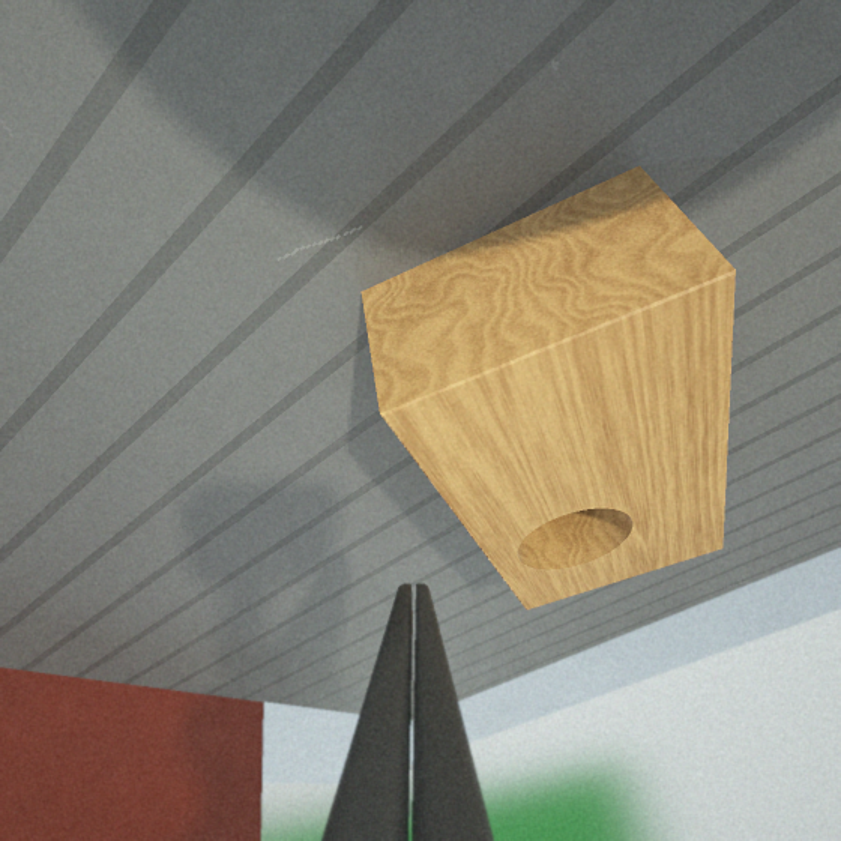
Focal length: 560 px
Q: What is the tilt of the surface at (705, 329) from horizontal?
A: 0 deg
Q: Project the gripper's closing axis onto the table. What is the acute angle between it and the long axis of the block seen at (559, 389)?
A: 69 deg
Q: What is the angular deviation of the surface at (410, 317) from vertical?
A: 0 deg
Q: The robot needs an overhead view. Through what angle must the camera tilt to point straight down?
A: 49 deg
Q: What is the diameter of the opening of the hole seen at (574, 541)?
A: 3.8cm
